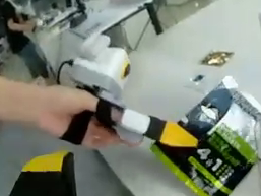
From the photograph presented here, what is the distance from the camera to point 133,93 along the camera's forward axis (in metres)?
0.51

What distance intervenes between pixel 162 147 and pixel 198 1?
11.752ft

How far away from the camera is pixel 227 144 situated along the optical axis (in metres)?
0.25

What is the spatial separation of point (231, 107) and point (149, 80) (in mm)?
288

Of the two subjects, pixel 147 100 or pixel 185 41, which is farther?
pixel 185 41

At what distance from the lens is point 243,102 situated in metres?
0.26

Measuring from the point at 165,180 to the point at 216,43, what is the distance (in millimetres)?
397

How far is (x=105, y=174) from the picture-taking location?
359 mm

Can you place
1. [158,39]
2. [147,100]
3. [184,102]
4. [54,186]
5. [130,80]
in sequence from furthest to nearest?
[158,39]
[130,80]
[147,100]
[184,102]
[54,186]

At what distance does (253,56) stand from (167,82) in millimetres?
206

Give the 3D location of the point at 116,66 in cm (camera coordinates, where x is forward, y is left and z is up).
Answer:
(27.5, 1.9, 3.9)

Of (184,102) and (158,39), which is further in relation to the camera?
(158,39)

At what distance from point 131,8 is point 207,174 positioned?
61.1cm

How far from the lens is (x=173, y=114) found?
39.4 centimetres

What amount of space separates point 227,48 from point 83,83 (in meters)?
0.38

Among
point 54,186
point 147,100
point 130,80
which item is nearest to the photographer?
point 54,186

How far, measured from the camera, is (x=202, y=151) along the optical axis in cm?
24.9

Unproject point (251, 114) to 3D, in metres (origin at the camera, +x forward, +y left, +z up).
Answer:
(0.254, -0.157, -0.026)

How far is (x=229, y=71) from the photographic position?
1.341 feet

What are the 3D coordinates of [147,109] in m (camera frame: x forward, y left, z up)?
(0.442, -0.035, -0.023)

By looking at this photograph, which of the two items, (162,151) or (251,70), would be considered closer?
(162,151)

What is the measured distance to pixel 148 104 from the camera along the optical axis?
1.483 ft

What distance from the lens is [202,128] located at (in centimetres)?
25.8
